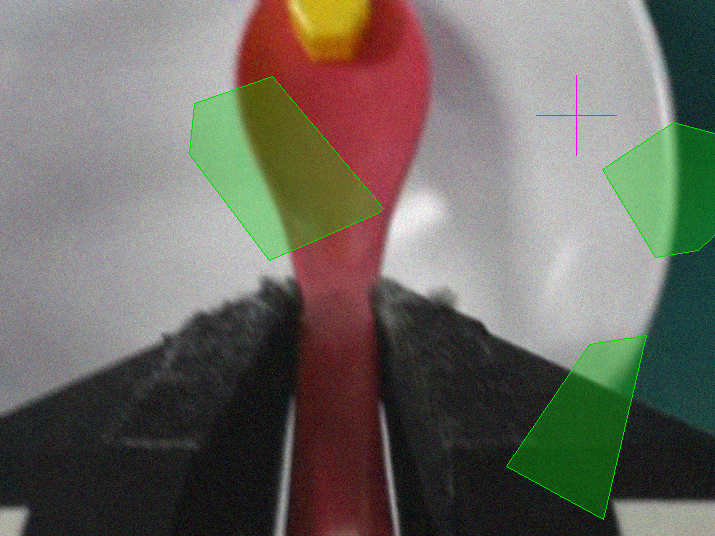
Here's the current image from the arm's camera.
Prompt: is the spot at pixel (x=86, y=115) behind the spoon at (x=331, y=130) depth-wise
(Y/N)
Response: Y.

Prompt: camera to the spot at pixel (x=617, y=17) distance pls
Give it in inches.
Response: 7.8

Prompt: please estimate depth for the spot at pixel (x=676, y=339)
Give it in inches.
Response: 10.1

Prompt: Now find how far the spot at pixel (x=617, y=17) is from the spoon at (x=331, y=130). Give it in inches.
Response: 2.3

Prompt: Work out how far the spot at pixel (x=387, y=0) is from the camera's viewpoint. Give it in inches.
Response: 7.9

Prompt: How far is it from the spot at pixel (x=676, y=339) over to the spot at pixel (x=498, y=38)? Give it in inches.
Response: 3.4

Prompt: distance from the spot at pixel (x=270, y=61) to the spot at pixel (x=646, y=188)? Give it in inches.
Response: 2.9

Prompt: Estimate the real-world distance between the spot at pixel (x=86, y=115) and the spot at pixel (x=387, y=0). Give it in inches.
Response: 3.1

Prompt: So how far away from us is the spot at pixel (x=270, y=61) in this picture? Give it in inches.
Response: 7.8

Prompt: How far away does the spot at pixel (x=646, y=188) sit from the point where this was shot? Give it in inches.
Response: 7.8

